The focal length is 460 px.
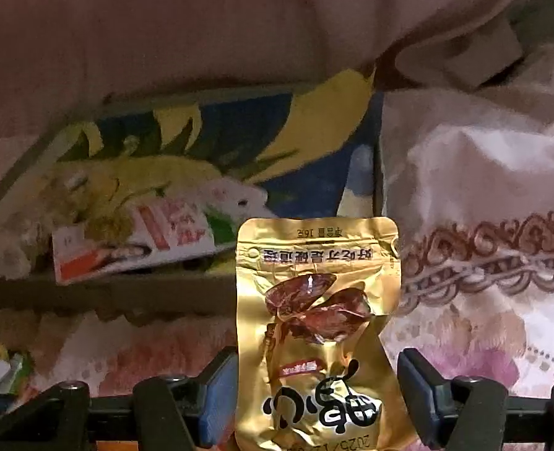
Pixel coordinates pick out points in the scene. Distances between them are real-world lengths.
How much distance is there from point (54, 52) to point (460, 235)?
23.90 inches

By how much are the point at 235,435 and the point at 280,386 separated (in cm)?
2.1

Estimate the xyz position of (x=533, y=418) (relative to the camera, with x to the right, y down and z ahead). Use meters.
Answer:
(0.053, 0.040, 0.081)

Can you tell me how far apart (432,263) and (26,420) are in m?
0.247

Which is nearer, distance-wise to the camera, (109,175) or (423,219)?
(423,219)

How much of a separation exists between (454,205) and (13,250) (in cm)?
29.9

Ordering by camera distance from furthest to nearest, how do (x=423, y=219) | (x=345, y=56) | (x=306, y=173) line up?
(x=345, y=56), (x=306, y=173), (x=423, y=219)

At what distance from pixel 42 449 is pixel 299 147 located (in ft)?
1.186

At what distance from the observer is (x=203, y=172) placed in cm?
39.8

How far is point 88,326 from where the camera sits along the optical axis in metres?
0.287

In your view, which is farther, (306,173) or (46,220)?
(306,173)

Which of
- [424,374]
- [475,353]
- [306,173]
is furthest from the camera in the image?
[306,173]

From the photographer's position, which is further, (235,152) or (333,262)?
(235,152)

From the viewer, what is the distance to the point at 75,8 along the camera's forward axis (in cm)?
55.8

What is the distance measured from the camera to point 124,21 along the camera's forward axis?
0.560 m

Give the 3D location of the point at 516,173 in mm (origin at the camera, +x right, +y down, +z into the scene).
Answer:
(151, -35, 265)

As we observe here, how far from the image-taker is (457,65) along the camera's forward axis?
472 mm

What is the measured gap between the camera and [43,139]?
1.526 feet

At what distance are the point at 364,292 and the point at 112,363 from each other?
18.7 cm

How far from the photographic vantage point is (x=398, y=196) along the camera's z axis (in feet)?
0.943

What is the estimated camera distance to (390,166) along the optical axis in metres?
0.307

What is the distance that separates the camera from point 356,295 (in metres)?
0.149

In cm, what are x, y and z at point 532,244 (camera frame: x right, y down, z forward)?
(16.3, 1.1, 26.4)
